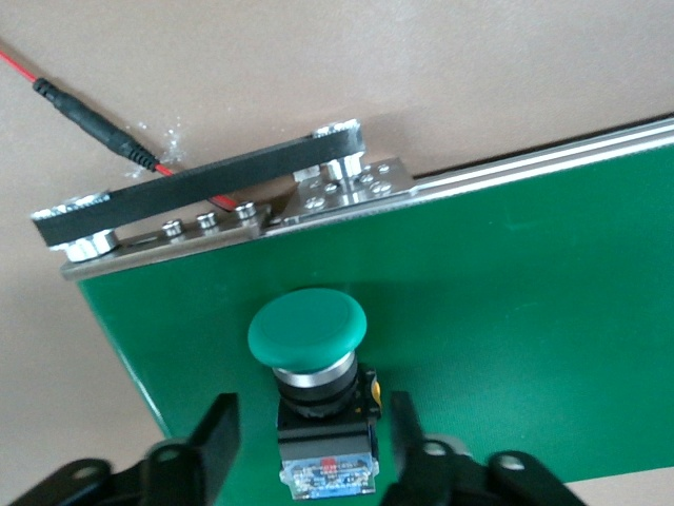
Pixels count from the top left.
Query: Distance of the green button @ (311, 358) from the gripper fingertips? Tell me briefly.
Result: Right now, the green button @ (311, 358) is 0.047 metres from the gripper tips.
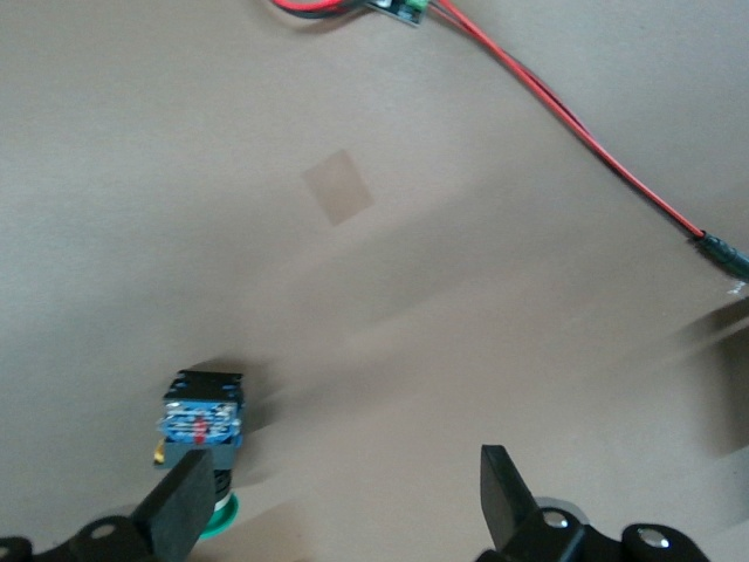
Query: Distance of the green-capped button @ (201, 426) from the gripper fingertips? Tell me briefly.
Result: Right now, the green-capped button @ (201, 426) is 0.089 metres from the gripper tips.
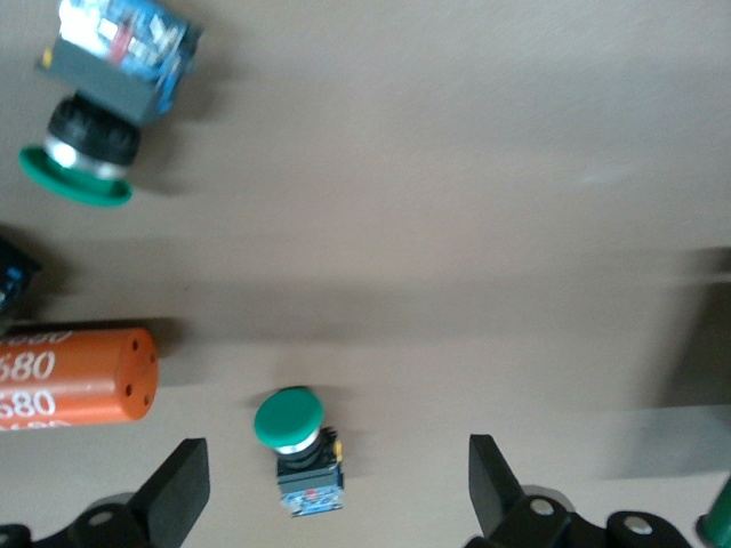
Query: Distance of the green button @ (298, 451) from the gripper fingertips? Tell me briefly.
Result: Right now, the green button @ (298, 451) is 0.088 metres from the gripper tips.
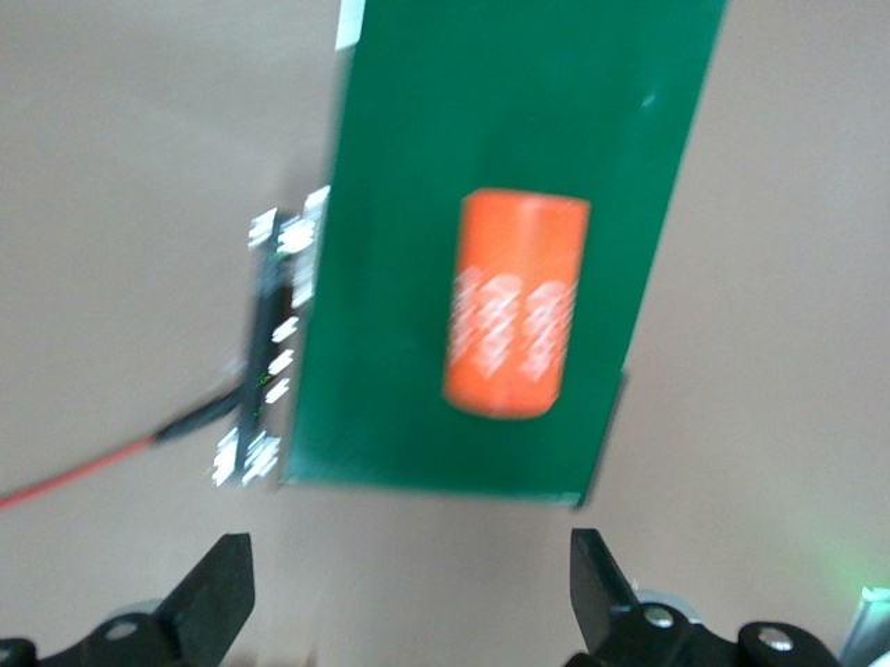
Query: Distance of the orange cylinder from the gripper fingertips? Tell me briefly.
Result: Right now, the orange cylinder is 0.089 metres from the gripper tips.
